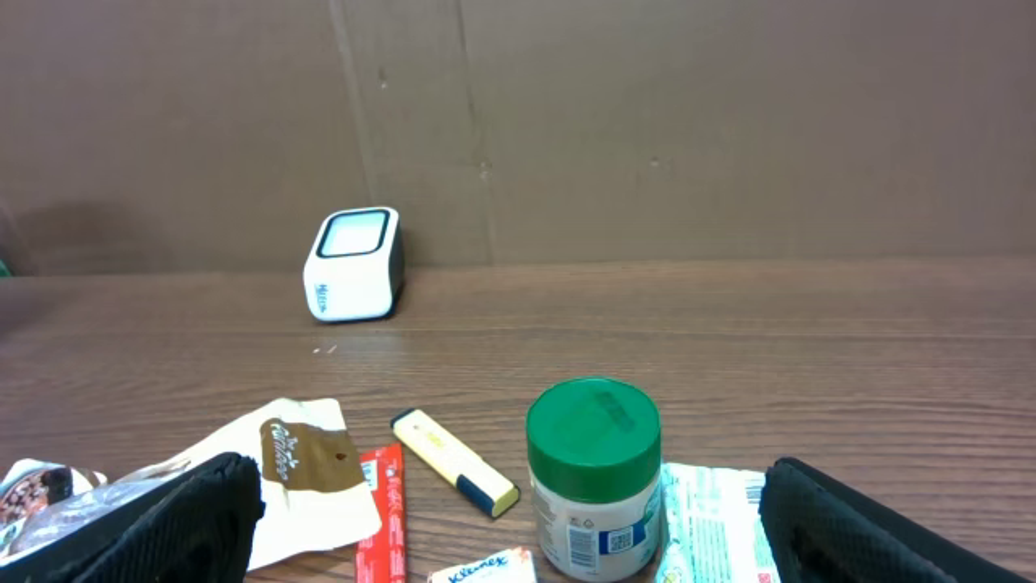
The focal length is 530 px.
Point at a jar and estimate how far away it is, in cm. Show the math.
Pixel: (591, 421)
Edges: (531, 479), (658, 479)
Size in pixels = 658 - 531 = 127 px
True size ~ 5.8 cm
Distance from the camera = focal length * true size / size in pixels = 530 * 5.8 / 127 = 24.2 cm
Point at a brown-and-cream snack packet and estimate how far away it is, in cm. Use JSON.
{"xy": [293, 436], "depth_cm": 35.3}
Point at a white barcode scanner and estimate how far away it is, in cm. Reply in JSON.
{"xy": [353, 264], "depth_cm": 53.3}
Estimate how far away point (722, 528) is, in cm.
27.0
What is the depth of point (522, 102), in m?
0.568
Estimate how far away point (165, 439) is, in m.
0.408
